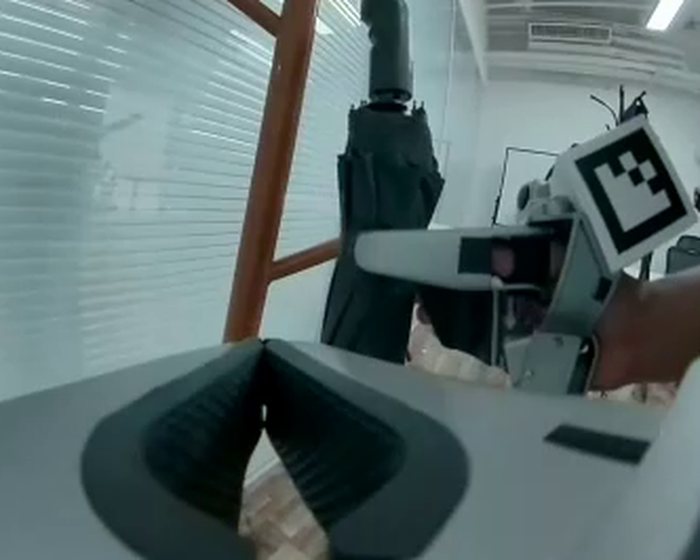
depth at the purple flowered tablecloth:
Not in this picture
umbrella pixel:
(384, 209)
